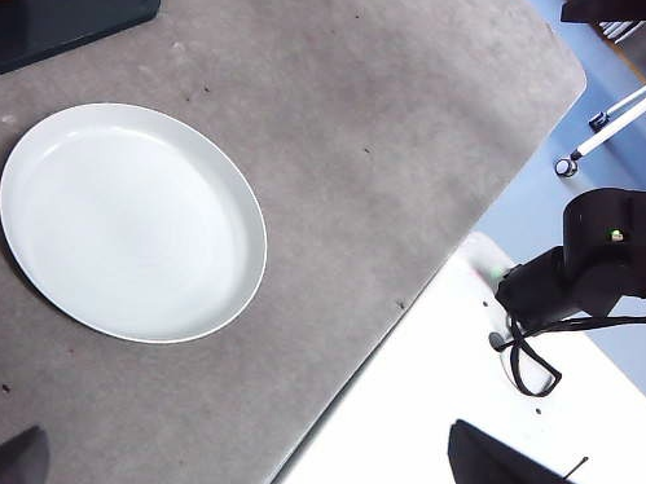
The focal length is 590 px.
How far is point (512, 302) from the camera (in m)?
0.559
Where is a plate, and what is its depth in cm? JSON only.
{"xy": [132, 223], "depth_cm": 41.8}
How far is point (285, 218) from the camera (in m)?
0.490
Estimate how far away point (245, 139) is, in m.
0.505
